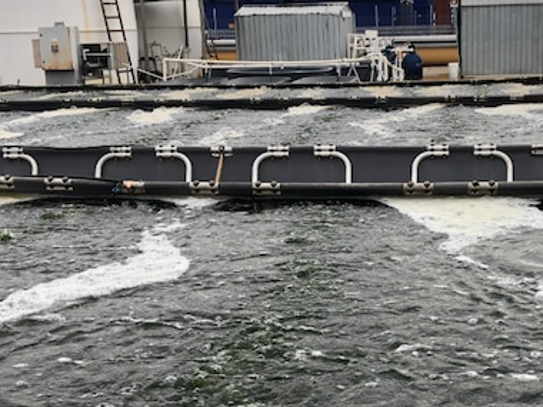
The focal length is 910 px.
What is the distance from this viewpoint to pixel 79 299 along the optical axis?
7254mm

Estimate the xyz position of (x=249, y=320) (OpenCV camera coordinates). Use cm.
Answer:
(-15, 84, 653)

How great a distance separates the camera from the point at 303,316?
6560 mm

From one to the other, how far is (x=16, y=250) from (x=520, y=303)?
4774mm

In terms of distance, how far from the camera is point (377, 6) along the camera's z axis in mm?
45896

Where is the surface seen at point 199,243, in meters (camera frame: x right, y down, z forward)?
(-0.68, 0.39, 8.82)

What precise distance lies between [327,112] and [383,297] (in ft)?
42.3

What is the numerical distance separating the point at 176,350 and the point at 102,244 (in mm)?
3125

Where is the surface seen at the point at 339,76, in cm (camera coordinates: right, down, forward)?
(215, -397, 2872)

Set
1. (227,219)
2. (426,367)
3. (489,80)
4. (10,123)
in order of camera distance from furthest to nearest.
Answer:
(489,80) > (10,123) > (227,219) > (426,367)

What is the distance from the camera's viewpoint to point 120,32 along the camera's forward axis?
28149 mm

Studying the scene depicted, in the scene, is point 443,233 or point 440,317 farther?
point 443,233

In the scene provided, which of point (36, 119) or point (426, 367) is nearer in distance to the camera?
point (426, 367)

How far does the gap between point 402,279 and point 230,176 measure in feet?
13.0

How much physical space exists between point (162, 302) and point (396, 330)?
194 centimetres

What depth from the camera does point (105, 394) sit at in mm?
5345

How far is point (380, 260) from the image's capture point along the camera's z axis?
7.90 meters

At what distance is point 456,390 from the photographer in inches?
200

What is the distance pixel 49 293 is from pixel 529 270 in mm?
3878

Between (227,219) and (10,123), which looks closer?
(227,219)

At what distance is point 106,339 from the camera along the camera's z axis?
6.31m

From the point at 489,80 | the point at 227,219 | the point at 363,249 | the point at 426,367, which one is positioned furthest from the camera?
the point at 489,80

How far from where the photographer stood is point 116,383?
18.1 feet
